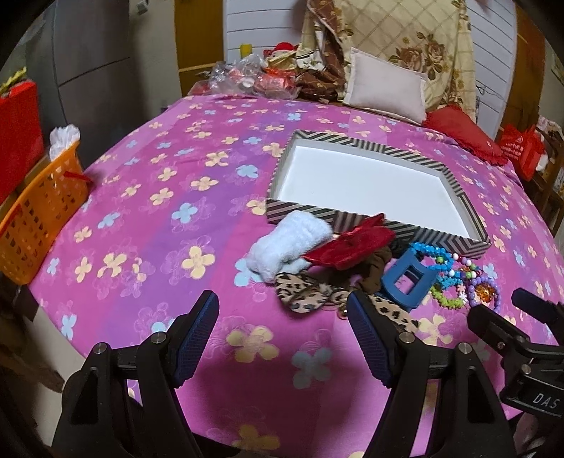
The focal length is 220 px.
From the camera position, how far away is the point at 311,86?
0.802 metres

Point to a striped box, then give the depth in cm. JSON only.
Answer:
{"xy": [344, 220], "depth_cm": 24.2}

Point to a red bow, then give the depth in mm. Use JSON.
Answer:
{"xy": [354, 243], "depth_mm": 155}

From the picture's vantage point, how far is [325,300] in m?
0.175

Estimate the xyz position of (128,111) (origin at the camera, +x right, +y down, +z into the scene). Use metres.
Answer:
(-0.916, -0.715, 0.934)

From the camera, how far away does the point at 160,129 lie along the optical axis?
20.64 inches

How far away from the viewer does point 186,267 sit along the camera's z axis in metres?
0.225

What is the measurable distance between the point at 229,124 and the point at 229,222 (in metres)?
0.366

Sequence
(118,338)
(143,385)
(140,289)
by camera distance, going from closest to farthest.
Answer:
(143,385), (118,338), (140,289)

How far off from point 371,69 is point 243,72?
1.988ft

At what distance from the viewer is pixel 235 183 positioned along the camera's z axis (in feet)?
1.085

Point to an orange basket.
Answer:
(36, 218)

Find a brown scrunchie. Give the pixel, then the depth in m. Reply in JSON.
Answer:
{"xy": [372, 268], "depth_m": 0.192}

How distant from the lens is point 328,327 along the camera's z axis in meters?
0.184

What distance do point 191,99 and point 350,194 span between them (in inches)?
27.71

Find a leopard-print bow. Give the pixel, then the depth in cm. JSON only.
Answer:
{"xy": [307, 293], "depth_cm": 17.5}

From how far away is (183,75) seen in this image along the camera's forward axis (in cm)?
105.0

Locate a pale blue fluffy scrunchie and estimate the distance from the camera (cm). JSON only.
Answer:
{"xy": [290, 243], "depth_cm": 20.4}

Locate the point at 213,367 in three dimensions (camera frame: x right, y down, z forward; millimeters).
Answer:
(-59, 118, 155)

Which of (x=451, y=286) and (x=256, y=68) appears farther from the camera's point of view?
(x=256, y=68)

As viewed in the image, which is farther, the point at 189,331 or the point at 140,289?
the point at 140,289

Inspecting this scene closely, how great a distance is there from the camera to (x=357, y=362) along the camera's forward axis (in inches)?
6.28

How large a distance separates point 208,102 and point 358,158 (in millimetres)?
584
